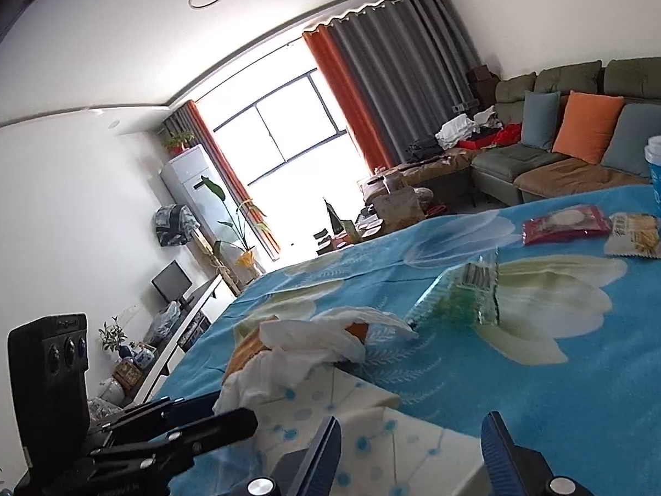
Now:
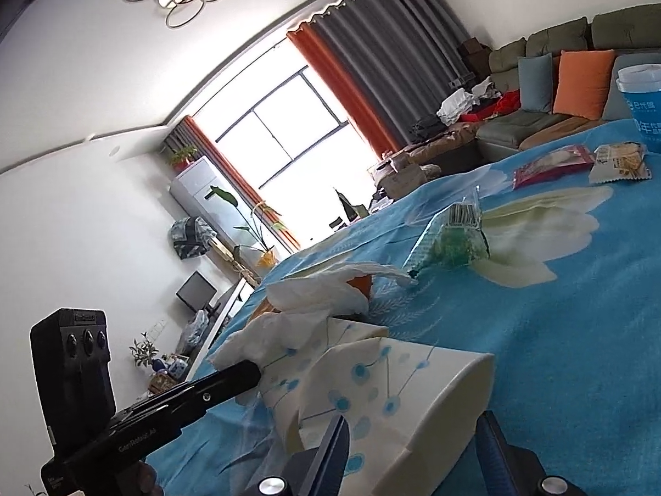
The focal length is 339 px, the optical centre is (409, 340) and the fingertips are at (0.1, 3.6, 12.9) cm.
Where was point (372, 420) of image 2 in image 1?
out of view
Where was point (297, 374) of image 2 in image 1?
[294, 423]
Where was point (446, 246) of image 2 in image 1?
[453, 306]
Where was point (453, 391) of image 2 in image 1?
[468, 489]
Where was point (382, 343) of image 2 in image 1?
[386, 414]
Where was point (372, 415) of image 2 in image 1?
out of view
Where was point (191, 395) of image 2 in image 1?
[180, 444]
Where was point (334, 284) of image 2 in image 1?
[334, 331]
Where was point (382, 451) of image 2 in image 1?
out of view
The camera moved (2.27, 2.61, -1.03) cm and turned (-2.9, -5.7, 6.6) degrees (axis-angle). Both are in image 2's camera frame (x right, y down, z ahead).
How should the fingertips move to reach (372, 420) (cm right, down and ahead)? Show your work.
In image 1: out of view, so can't triangulate
Depth by eye ≈ 14.1 cm
Right of the camera = (x − centre x) × depth / focal length = (372 − 409) × 14.1 / 339 = -1.5 cm
Down from the camera = (y − centre y) × depth / focal length = (420 − 340) × 14.1 / 339 = 3.3 cm
From the fingertips = (right, down, depth) − fingertips = (-1.5, 3.3, 14.1) − (0.1, 3.6, 12.9) = (-1.6, -0.3, 1.2) cm
Between the fingers? maybe
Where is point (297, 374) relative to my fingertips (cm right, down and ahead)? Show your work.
In image 1: (294, 423)
Lens distortion: too large to triangulate
Depth by eye ≈ 19.2 cm
Right of the camera ≈ -6.6 cm
Down from the camera ≈ 2.0 cm
From the fingertips = (right, down, depth) − fingertips = (-6.6, 2.0, 19.2) − (0.1, 3.6, 12.9) = (-6.7, -1.6, 6.3) cm
Between the fingers? no
